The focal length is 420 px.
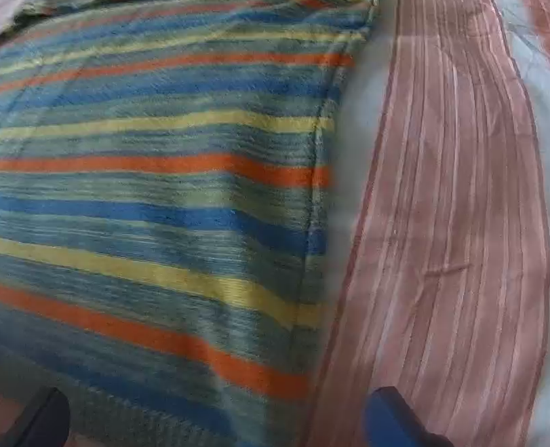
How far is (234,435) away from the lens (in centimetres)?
12.8

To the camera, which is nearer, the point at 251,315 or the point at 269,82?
the point at 251,315

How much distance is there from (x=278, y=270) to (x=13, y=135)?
200 millimetres

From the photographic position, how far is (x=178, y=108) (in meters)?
0.203

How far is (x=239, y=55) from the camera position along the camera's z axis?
0.733ft

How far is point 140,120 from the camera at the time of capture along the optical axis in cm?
20.6

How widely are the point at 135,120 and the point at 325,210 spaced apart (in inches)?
4.41

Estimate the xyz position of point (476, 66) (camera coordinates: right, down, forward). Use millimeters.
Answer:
(121, -95, 216)

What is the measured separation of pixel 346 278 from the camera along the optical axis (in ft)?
0.496

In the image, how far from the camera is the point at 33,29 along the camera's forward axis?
13.15 inches

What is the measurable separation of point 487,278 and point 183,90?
17.0 centimetres

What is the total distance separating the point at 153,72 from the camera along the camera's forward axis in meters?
0.230

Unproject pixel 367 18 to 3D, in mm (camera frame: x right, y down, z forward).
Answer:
(63, -134, 247)

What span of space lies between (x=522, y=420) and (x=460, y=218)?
0.081m

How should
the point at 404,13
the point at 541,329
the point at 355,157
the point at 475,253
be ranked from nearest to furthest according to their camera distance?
1. the point at 541,329
2. the point at 475,253
3. the point at 355,157
4. the point at 404,13

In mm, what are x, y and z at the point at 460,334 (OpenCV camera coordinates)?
(67, 37, 134)

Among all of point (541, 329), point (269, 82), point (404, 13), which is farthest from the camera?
point (404, 13)

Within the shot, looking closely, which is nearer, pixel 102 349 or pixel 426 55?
pixel 102 349

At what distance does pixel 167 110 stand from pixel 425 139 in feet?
0.415

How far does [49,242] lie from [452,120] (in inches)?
7.96

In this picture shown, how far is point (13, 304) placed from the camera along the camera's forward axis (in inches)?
6.69

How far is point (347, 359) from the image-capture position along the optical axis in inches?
5.42

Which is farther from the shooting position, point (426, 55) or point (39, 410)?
point (426, 55)
